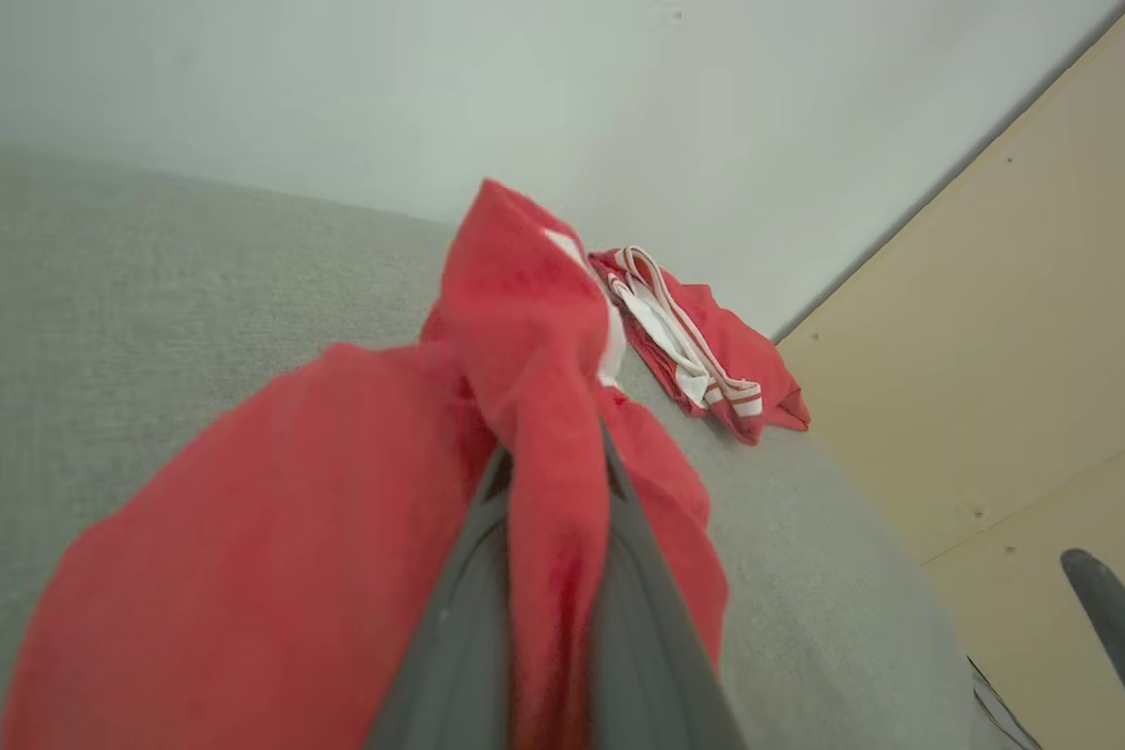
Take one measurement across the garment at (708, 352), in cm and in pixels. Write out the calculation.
Real size ≈ 16.6 cm
Edge pixels: (629, 247), (763, 425)
Size in the image = √((763 - 629)² + (425 - 247)²) = 223 px
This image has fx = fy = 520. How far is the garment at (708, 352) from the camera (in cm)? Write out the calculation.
Distance from the camera = focal length · real size / size in the image = 520 · 16.6 / 223 = 38.7 cm
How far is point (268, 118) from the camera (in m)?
0.386
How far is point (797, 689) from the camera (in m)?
0.250
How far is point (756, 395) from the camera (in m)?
0.337
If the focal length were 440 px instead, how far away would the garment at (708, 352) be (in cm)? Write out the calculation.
Distance from the camera = focal length · real size / size in the image = 440 · 16.6 / 223 = 32.8 cm
